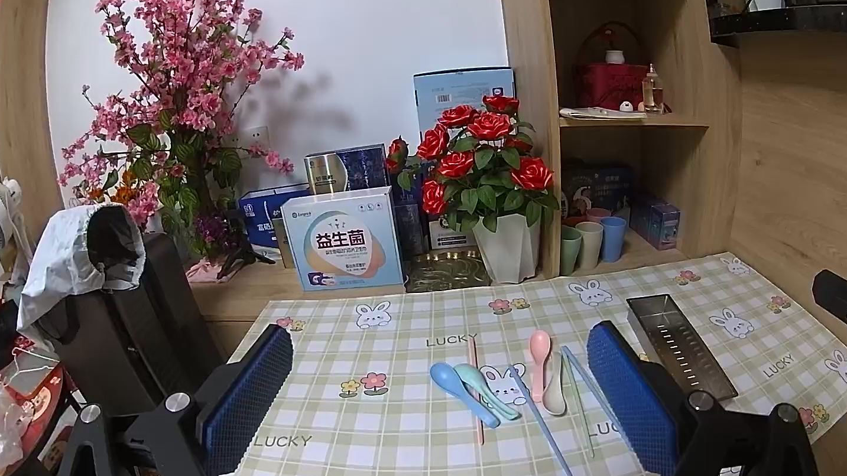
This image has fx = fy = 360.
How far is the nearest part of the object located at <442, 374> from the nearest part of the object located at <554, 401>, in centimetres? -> approximately 7 cm
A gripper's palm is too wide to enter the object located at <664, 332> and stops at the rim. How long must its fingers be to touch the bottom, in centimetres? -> approximately 3 cm
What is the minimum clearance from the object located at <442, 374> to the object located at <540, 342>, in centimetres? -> approximately 6 cm
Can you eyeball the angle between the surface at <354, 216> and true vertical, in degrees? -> approximately 3 deg
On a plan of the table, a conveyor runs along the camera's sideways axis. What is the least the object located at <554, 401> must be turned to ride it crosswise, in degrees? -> approximately 16 deg
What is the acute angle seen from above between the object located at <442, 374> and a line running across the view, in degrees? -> approximately 56 deg
